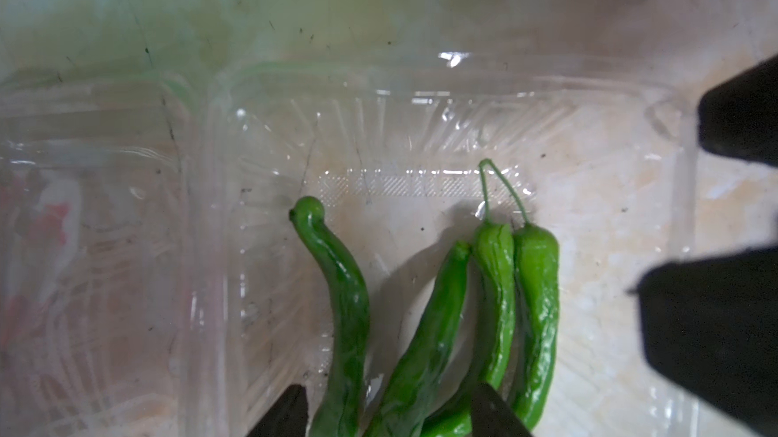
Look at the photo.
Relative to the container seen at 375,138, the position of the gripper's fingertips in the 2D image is lower.
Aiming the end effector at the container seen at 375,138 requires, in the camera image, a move up.
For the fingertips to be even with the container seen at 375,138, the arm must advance 3 inches.
